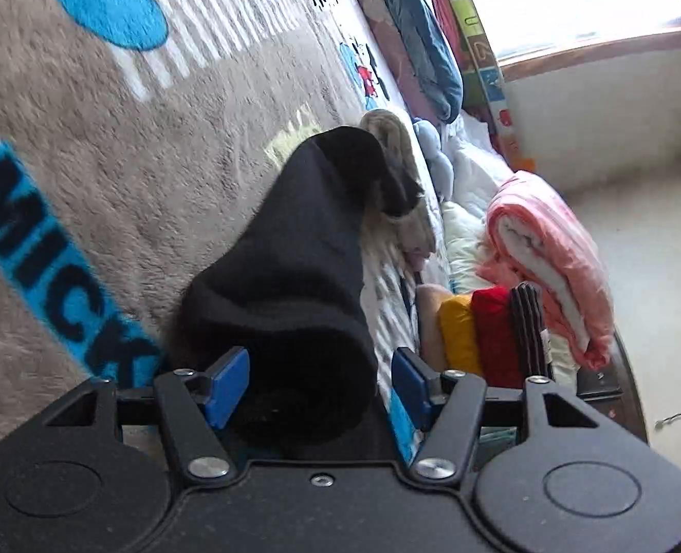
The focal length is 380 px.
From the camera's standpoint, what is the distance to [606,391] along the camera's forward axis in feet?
3.179

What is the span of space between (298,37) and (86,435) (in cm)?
45.6

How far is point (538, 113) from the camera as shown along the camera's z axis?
1.503 m

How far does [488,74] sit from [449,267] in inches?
40.40

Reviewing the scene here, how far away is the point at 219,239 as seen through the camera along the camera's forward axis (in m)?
0.209

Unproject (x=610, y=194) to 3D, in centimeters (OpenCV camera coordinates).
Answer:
(141.7, -41.2, 160.0)

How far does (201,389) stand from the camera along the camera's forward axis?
98mm

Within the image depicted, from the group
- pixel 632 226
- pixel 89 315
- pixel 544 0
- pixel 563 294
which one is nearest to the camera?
pixel 89 315

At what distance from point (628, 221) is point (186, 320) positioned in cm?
196.3

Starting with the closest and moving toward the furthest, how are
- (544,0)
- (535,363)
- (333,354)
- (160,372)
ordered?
(160,372) < (333,354) < (535,363) < (544,0)

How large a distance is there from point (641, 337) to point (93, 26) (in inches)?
62.54

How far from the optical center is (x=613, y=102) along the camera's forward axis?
1.368m

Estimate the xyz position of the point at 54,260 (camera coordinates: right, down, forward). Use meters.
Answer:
(-0.108, -0.005, 0.116)

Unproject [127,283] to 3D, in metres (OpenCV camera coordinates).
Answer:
(-0.092, 0.003, 0.148)

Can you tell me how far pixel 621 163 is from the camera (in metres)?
1.565

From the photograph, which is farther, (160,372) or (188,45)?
(188,45)

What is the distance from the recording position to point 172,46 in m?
0.190

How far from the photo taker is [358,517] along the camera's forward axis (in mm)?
50

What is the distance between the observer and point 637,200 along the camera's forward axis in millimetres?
1484

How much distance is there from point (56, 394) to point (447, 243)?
99.5 centimetres

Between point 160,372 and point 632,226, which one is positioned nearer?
point 160,372

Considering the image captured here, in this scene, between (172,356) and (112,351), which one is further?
(172,356)

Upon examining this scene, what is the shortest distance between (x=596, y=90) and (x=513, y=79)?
1.473 ft
